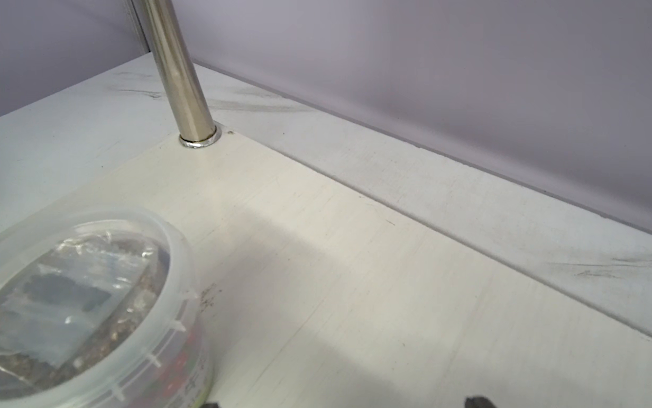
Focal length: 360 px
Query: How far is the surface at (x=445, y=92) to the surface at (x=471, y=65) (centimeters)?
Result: 3.6 cm
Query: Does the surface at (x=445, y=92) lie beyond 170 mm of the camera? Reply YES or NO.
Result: YES
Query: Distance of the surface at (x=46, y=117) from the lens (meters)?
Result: 0.437 m
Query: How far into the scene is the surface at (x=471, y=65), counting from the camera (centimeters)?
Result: 33.1 cm
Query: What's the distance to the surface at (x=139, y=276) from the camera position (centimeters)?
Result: 11.4 cm
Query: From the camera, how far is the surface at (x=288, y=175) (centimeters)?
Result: 24.3 cm
